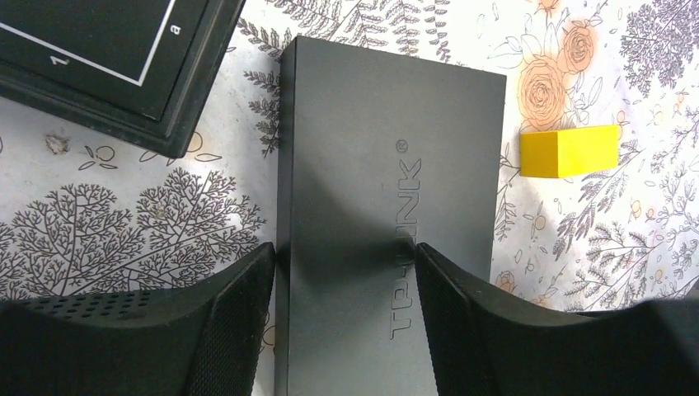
The side-to-side move that centers the gripper on the yellow block is 113 millimetres right.
The lateral shift required before the jaws line up with the black box @ (x=391, y=117) is 18 millimetres right.
The black box @ (x=391, y=117) has a depth from the camera of 139 millimetres.
The yellow block lies ahead of the gripper tips, along the gripper axis, by 56 millimetres.
